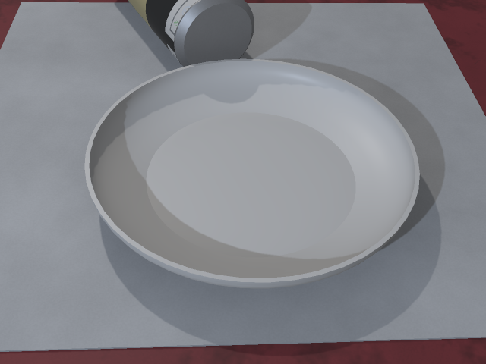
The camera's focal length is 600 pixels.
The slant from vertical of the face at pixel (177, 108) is 68°.
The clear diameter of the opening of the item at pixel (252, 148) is 0.156 m.
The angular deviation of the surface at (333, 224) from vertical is 90°.
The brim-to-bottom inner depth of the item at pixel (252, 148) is 0.018 m.
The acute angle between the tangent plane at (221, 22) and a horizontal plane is 90°.
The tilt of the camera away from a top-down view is 46°.
